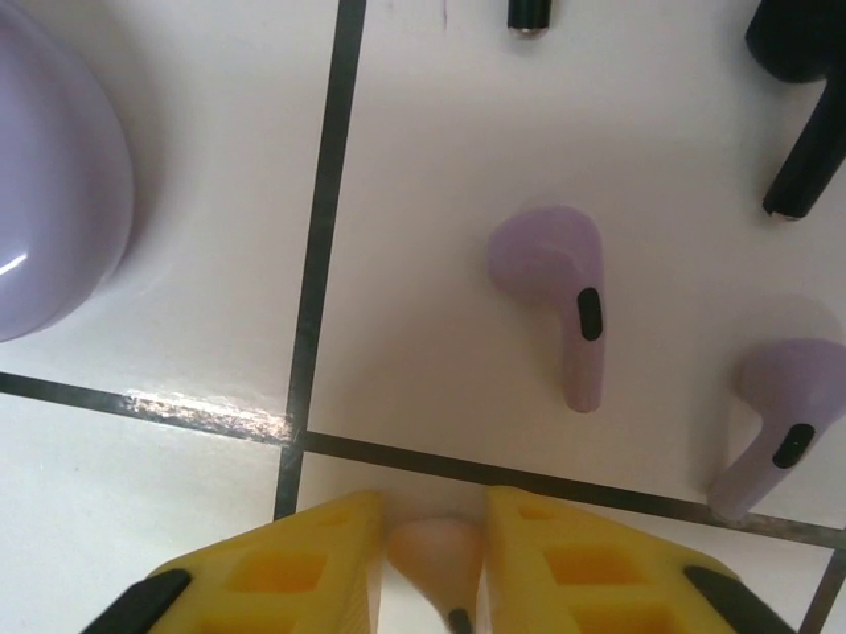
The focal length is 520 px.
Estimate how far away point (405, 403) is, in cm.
8.8
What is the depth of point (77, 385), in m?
0.09
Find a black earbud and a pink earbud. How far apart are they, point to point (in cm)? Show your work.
Black earbud: pixel (795, 36), depth ≈ 6.7 cm
Pink earbud: pixel (795, 377), depth ≈ 7.5 cm
Gap in the image plane ≈ 4.5 cm
Depth gap = 7.5 − 6.7 = 0.8 cm
Distance = √(gap in the image plane² + depth gap²) = √(4.5² + 0.8²) = 4.6 cm
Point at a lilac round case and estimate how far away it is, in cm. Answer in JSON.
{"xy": [66, 165], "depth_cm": 6.6}
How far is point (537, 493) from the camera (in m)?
0.09
